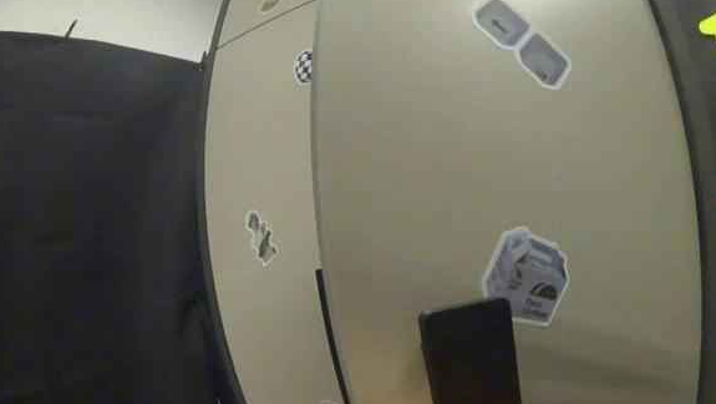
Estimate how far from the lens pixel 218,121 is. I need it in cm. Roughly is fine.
Depth: 48 cm.

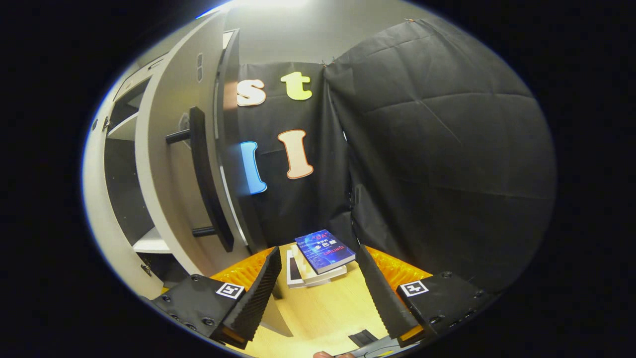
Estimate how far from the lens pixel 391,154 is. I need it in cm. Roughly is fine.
Depth: 65 cm.

